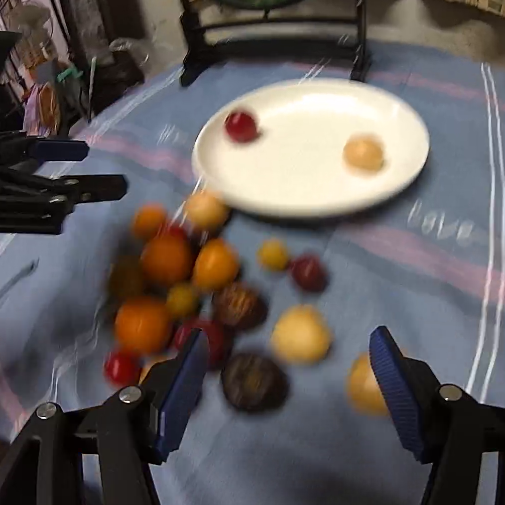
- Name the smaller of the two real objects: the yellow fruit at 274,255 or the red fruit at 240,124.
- the yellow fruit
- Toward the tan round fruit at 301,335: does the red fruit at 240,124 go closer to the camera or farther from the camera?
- closer
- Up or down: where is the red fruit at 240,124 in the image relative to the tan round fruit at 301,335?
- up
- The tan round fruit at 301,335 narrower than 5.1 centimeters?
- yes
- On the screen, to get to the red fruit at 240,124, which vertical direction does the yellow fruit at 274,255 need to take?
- up
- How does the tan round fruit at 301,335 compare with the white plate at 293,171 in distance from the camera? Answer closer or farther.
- closer
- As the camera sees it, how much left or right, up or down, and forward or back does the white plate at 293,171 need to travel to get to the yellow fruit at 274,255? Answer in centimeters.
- 1.6 centimeters to the left / 8.6 centimeters down / 7.1 centimeters back
